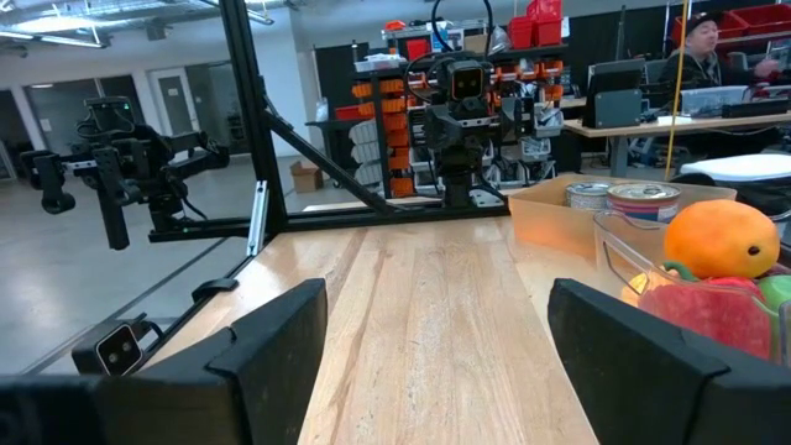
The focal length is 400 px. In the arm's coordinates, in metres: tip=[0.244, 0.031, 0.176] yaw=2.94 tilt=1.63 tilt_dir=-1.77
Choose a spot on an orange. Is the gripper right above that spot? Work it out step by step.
Orange: pixel (721, 236)
Going straight down, the gripper lands: below the image
Error right in the image ≈ 0.226 m
Error up in the image ≈ 0.183 m
Image right, in the arm's axes = (cos(yaw), sin(yaw)) = (cos(2.94), sin(2.94)) = (-0.980, 0.200)
Image up, in the arm's axes = (-sin(yaw), cos(yaw)) = (-0.200, -0.980)
Move = error right · image right + error up · image up = 0.226 · (-0.980, 0.200) + 0.183 · (-0.200, -0.980) = (-0.258, -0.134) m
New position = tip + move = (0.244, 0.031) + (-0.258, -0.134) = (-0.014, -0.103) m
Distance to move = √((-0.258)² + (-0.134)²) = 0.291 m
Lined up (within 0.02 m)? 0.291 ≥ 0.02, so no
